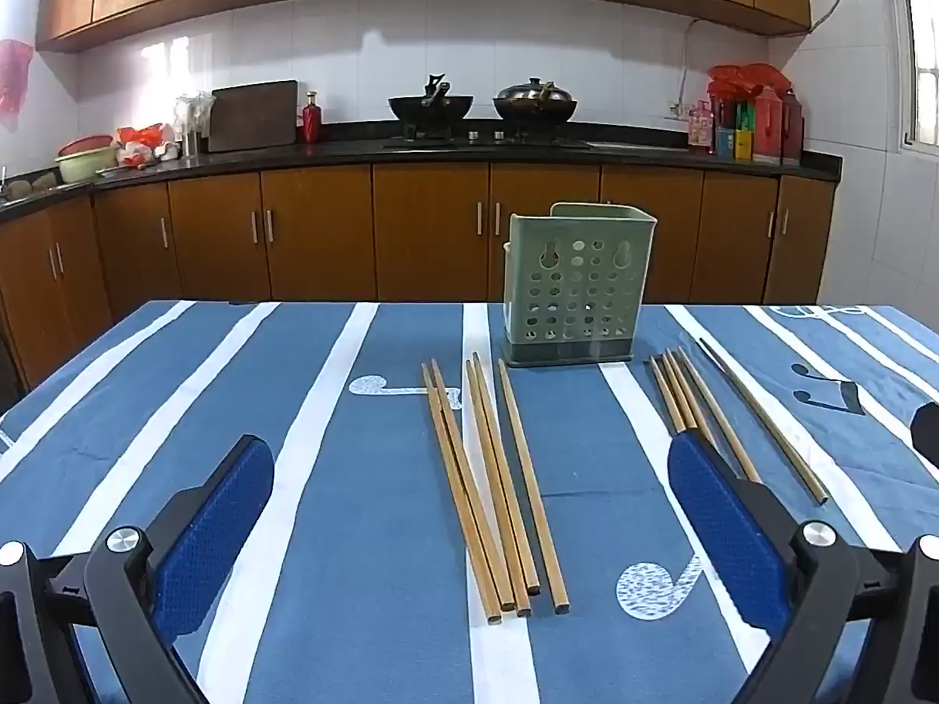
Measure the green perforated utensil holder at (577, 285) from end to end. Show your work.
Actual size ≈ 15.5 cm
Opposite edges: (577, 362), (581, 203)
Apparent size = √((581 − 577)² + (362 − 203)²) = 159 px
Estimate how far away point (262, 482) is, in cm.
9.6
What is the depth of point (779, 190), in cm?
157.7
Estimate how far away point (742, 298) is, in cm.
173.2
